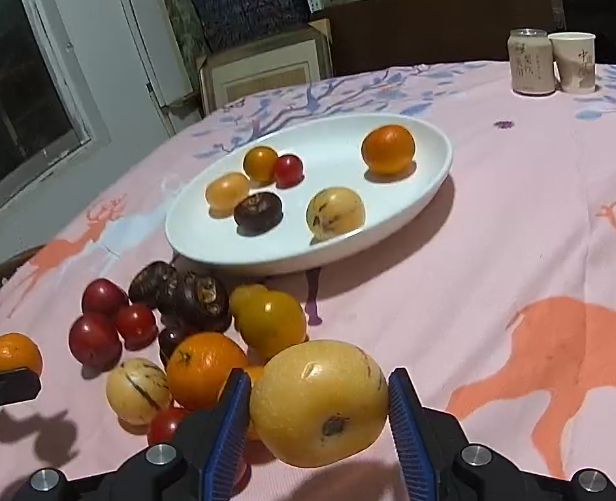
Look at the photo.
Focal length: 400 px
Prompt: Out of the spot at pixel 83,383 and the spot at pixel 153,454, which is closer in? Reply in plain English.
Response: Going with the spot at pixel 153,454.

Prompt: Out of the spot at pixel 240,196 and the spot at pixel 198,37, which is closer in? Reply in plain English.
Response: Going with the spot at pixel 240,196.

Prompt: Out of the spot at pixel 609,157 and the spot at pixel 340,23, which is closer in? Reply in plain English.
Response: Going with the spot at pixel 609,157.

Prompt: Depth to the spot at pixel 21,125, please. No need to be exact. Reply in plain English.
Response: The depth is 119 centimetres.

